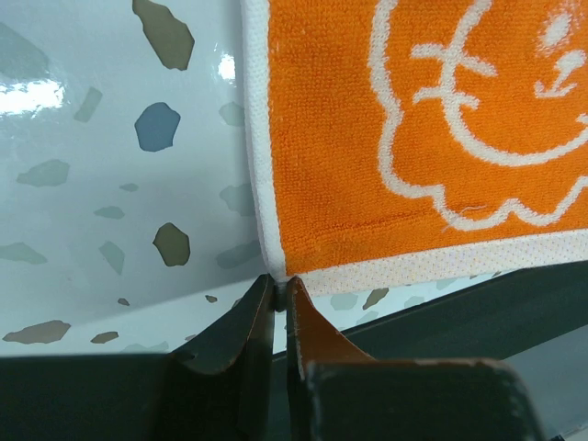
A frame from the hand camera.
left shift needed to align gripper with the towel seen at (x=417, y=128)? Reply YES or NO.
NO
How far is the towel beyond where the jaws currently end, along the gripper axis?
About 1.3 in
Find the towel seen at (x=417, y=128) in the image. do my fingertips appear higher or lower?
Lower
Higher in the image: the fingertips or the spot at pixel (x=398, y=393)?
The fingertips
